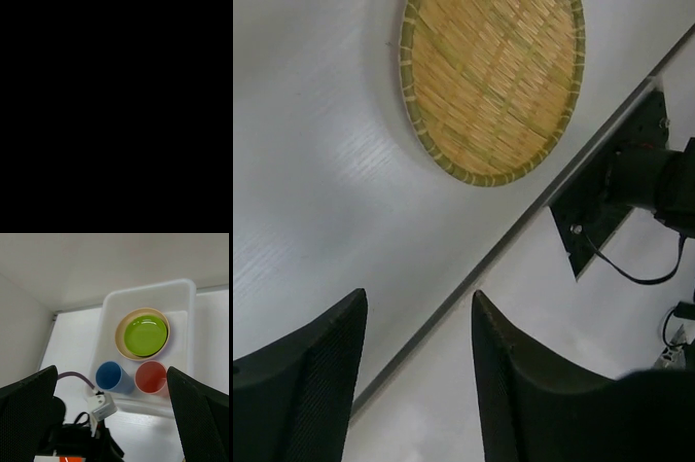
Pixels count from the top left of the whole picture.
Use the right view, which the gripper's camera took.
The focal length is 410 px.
How far is the woven disc at <492, 82> in front of your fingers, counting only the direction they point?
A. 41.5 cm B. 21.0 cm
B. 21.0 cm
By how much, and which way, is the woven disc at <492, 82> off to the side of the gripper?
A. right 5.0 cm B. left 5.0 cm
A. right 5.0 cm
